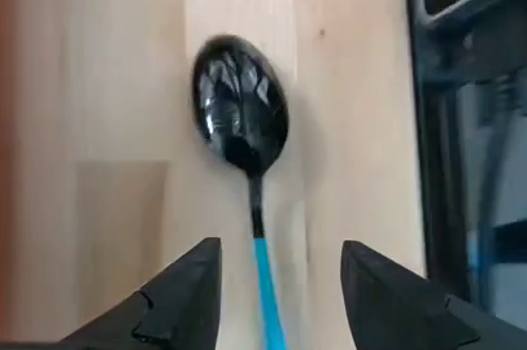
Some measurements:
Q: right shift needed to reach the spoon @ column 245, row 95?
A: No.
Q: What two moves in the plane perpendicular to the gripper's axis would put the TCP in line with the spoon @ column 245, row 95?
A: 12 millimetres to the left; 33 millimetres up.
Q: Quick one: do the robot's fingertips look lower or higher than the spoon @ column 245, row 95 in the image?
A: Lower.
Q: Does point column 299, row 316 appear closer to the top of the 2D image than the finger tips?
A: No.
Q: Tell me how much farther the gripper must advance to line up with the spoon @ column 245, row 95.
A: Approximately 73 millimetres.
